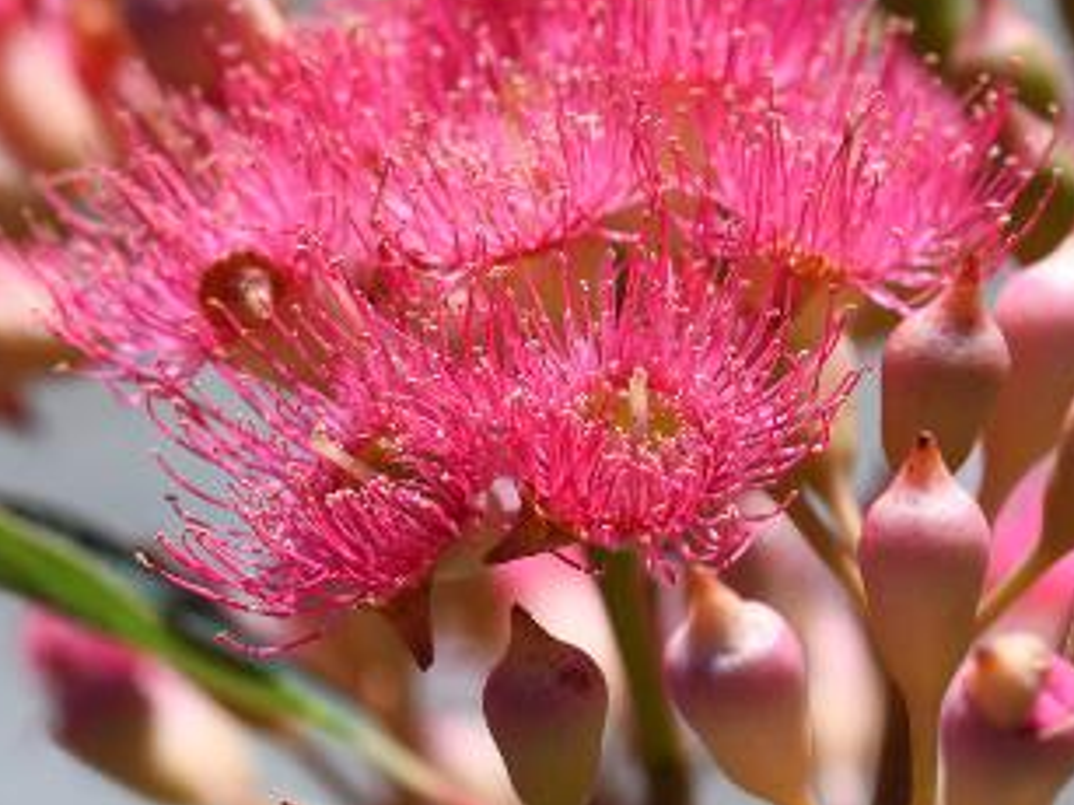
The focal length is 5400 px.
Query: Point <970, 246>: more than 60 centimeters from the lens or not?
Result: no
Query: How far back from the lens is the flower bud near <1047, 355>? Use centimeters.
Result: 39.5
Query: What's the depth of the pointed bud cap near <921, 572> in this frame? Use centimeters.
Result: 37.7
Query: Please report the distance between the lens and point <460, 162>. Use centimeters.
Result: 38.8
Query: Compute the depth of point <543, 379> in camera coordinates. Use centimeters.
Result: 38.1
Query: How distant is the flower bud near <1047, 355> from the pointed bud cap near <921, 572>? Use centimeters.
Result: 2.5
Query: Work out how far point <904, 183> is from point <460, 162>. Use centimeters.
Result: 3.4
